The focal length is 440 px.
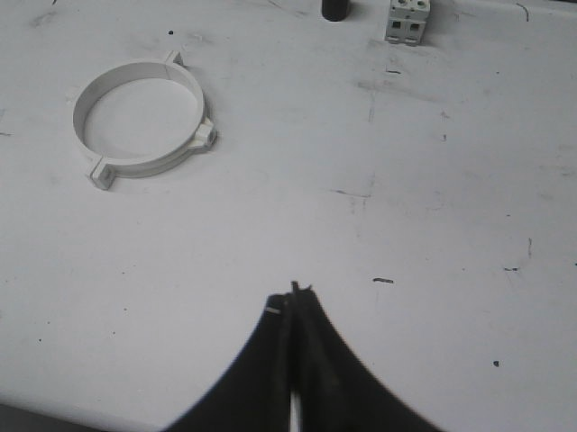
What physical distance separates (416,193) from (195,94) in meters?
0.225

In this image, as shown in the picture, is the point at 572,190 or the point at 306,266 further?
the point at 572,190

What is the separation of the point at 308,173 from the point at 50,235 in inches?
8.64

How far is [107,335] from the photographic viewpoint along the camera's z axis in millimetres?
326

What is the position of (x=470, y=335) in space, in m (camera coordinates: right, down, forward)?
(0.132, 0.093, 0.320)

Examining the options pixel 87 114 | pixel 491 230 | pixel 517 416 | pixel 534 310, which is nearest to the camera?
pixel 517 416

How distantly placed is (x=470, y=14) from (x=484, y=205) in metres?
0.232

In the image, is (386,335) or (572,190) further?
(572,190)

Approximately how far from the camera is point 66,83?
17.37 inches

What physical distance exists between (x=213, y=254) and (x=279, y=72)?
201 mm

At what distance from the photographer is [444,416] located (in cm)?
29.6

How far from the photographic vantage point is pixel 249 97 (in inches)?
16.91

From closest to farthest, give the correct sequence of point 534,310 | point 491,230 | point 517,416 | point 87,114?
point 517,416 → point 534,310 → point 491,230 → point 87,114

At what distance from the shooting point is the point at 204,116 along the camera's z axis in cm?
40.2

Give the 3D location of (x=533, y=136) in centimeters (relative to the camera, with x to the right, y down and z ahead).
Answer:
(22.2, -6.2, 40.2)

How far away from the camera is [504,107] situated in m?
0.418

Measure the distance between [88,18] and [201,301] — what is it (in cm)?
34.6

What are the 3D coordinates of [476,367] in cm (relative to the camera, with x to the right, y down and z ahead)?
(13.2, 11.2, 31.0)

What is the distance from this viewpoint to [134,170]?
1.261 ft

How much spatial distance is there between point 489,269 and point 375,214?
96 millimetres

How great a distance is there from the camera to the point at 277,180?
0.386m

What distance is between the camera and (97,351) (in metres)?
0.320

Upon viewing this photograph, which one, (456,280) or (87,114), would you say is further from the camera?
(87,114)
